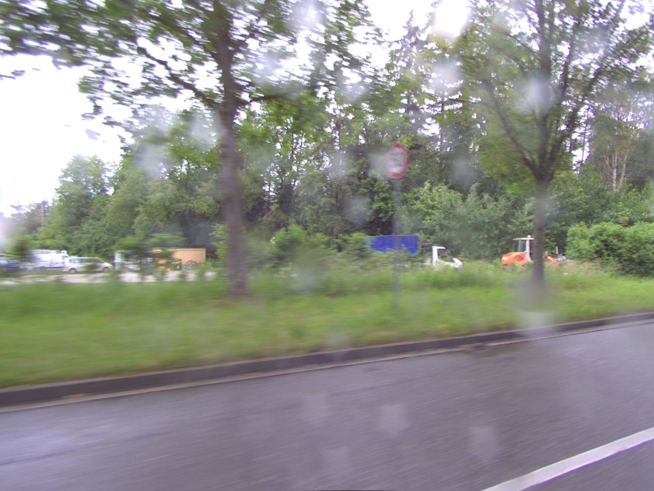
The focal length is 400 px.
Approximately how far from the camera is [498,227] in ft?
106

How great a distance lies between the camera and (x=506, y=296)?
8929mm

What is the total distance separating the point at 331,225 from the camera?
43445 mm

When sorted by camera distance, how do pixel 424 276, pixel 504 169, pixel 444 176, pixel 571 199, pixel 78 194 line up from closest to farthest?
pixel 424 276, pixel 504 169, pixel 571 199, pixel 444 176, pixel 78 194

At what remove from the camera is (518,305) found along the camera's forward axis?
7.91 metres

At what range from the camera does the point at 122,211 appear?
187 ft

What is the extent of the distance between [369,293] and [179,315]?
4081mm

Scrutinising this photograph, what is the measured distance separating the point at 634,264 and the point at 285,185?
1600 inches

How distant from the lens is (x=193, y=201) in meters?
51.9

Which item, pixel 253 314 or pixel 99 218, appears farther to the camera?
pixel 99 218

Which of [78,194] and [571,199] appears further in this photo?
[78,194]

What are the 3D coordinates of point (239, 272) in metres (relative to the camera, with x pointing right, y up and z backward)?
(-1.66, -0.50, -7.86)

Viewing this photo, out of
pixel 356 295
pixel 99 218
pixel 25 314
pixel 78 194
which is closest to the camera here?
pixel 25 314

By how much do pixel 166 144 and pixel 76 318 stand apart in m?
6.50

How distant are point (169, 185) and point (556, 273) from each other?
155 feet

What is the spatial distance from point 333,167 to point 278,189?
41.9ft

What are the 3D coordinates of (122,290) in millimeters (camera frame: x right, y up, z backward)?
(-3700, -793, -7595)

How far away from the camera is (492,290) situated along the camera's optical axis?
31.1 feet

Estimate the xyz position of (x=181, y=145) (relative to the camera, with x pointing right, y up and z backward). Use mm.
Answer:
(-4072, 2723, -11669)

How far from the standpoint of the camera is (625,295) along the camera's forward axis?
31.8 feet

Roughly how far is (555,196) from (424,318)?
32.2 m

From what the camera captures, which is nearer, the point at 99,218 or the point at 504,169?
the point at 504,169

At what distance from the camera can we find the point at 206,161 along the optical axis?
40.0 feet
